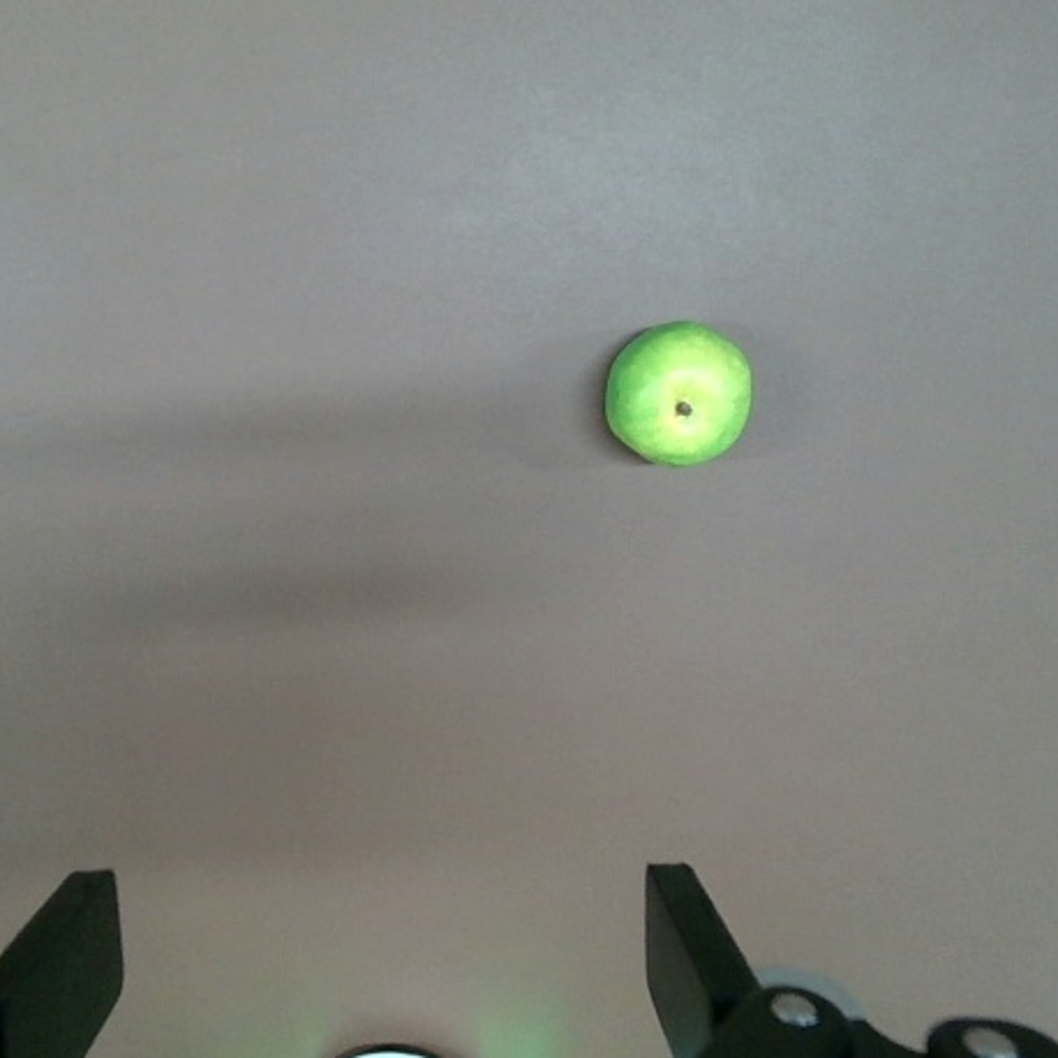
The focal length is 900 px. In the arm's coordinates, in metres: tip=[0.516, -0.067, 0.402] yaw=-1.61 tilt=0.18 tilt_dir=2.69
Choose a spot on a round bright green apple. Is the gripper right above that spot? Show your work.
Round bright green apple: at (680, 380)
Spot straight below the gripper: (464, 472)
Gap right in the image ≈ 0.118 m
Gap up in the image ≈ 0.061 m
Image right, in the arm's axes = (cos(yaw), sin(yaw)) = (cos(-1.61), sin(-1.61)) = (-0.039, -0.999)
Image up, in the arm's axes = (-sin(yaw), cos(yaw)) = (0.999, -0.039)
Move = gap right × image right + gap up × image up = 0.118 × (-0.039, -0.999) + 0.061 × (0.999, -0.039) = (0.056, -0.120) m
Goal = tip + move = (0.516, -0.067) + (0.056, -0.120) = (0.572, -0.187) m
Distance to move = √(0.056² + (-0.120)²) = 0.132 m
Lined up (within 0.02 m)? 0.132 ≥ 0.02, so no
